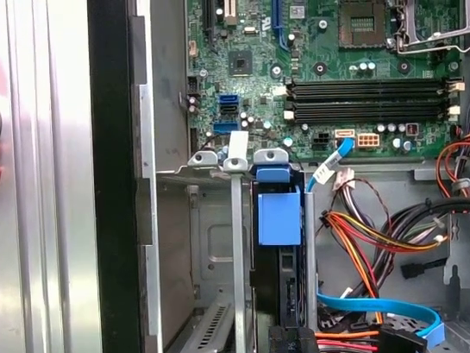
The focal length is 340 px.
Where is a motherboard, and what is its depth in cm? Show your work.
Location: (303, 73)
Edges: (188, 80), (458, 80)
Size in pixels = 458 − 188 = 270 px
Physical size ≈ 23.3 cm
Distance = focal length × physical size ÷ size in pixels = 340 × 23.3 ÷ 270 = 29.3 cm
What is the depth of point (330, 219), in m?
0.276
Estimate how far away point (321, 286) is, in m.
0.324
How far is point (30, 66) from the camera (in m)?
0.328
